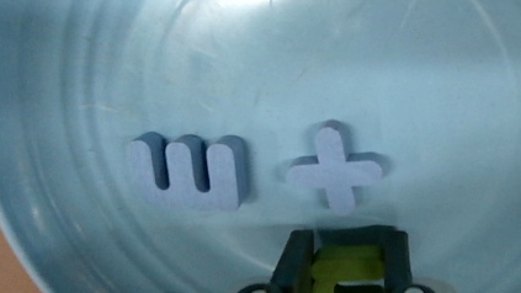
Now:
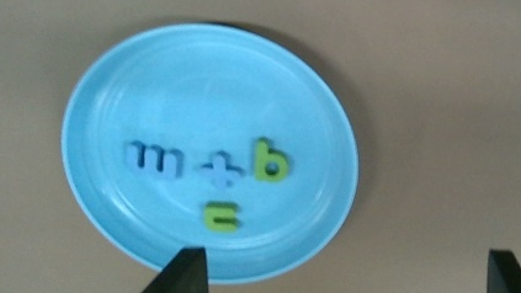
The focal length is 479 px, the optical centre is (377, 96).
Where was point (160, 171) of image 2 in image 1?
[205, 191]
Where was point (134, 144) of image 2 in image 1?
[144, 139]
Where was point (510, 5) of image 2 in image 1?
out of view
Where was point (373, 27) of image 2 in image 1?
out of view
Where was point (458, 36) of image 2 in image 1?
out of view
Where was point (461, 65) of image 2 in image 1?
out of view
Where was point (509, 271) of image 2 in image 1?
on the gripper
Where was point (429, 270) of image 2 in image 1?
out of view
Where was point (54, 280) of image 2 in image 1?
out of view
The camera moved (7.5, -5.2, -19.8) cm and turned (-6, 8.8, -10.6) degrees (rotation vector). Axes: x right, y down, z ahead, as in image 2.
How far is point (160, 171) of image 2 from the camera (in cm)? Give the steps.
In image 1: (205, 191)
Lens distortion: small
With the camera's turn undone = (205, 191) rotated by (6, -8.8, 10.6) degrees = (108, 103)
Shift in y = 103 - 171 = -68 px
Pixels from centre = 103 - 96 = 7 px
Depth = (focal length * move down - pixels from centre * move ahead) / shift = (479 * (-5.2) - 7 * (-19.8)) / (-68) = (-2490.8 - (-138.6)) / (-68) = -2352.2 / (-68) = 34.6 cm
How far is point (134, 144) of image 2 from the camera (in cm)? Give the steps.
In image 1: (144, 139)
Lens distortion: small
With the camera's turn undone = (144, 139) rotated by (6, -8.8, 10.6) degrees = (45, 36)
Shift in y = 36 - 144 = -108 px
Pixels from centre = 36 - 96 = -60 px
Depth = (focal length * move down - pixels from centre * move ahead) / shift = (479 * (-5.2) - (-60) * (-19.8)) / (-108) = (-2490.8 - 1188) / (-108) = -3678.8 / (-108) = 34.1 cm
